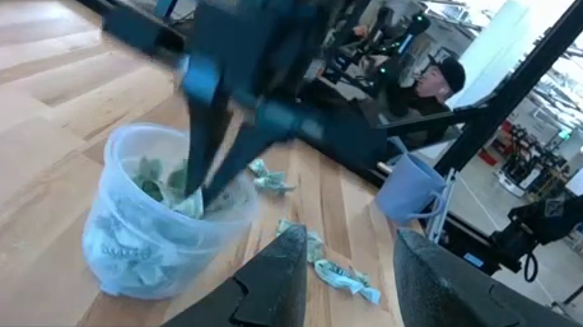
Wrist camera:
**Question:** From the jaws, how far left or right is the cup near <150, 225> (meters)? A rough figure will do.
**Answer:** Something like 0.11 m to the left.

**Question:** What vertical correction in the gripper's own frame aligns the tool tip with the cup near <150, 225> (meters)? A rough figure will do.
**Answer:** You'd move 0.05 m down.

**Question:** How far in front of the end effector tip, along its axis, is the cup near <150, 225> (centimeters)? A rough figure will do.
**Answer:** Roughly 12 cm ahead of the tips.

